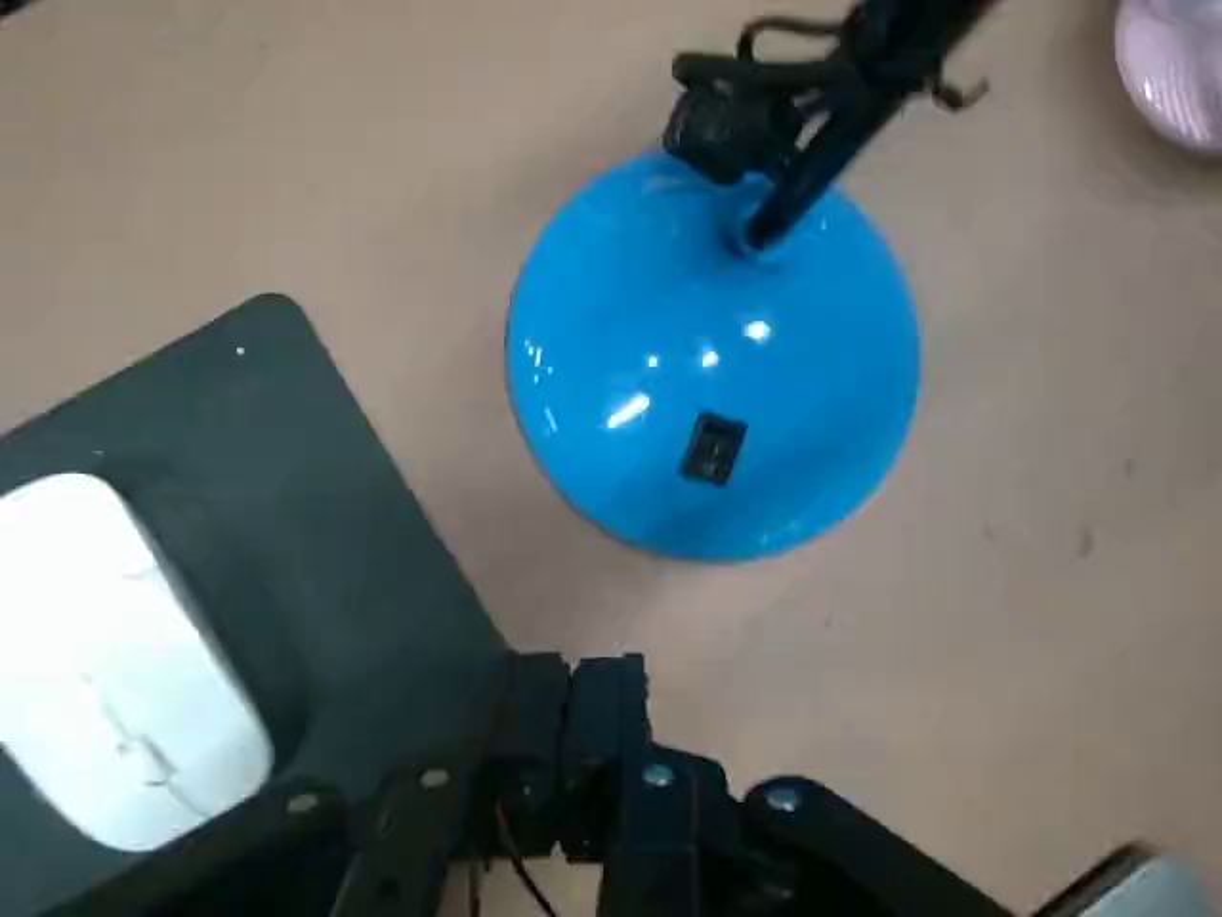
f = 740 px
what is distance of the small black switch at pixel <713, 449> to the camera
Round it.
21 cm

